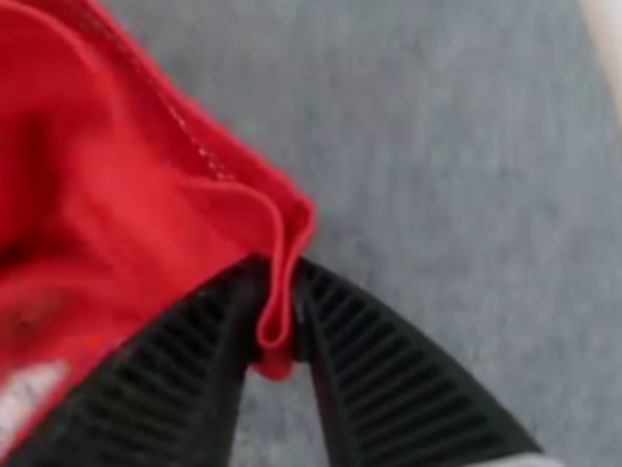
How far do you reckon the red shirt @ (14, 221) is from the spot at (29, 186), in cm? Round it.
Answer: About 1 cm.
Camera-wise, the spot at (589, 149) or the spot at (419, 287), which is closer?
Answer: The spot at (419, 287).
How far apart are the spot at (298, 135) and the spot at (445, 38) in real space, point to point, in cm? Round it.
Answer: About 8 cm.
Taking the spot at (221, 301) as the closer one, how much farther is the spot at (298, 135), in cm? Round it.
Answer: About 11 cm.
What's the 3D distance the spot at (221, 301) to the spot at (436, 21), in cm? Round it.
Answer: About 18 cm.
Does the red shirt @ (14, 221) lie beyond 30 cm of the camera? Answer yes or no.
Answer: No.
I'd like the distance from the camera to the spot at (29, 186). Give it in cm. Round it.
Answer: About 18 cm.
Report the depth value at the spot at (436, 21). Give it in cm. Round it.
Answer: About 26 cm.
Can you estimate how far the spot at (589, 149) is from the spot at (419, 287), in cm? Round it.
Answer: About 10 cm.
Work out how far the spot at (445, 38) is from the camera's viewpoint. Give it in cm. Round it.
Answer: About 26 cm.
